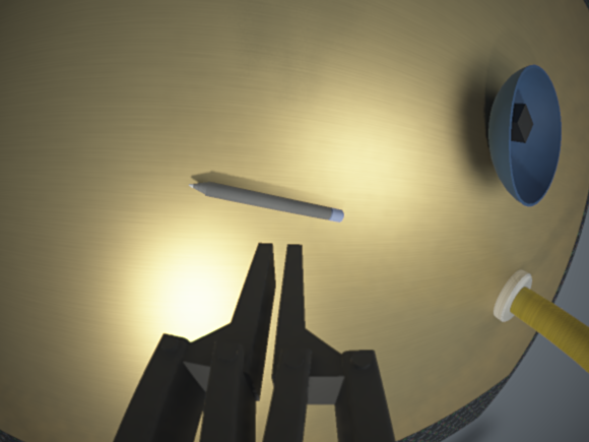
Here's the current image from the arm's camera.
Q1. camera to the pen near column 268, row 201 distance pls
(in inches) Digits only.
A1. 6.5

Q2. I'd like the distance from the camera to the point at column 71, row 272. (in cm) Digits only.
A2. 15.1

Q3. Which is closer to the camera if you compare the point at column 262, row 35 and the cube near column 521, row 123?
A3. point at column 262, row 35

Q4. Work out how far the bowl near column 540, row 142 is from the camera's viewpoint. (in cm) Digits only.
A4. 20.7

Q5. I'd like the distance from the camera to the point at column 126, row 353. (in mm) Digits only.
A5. 185

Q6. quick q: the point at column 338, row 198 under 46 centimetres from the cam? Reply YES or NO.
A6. YES

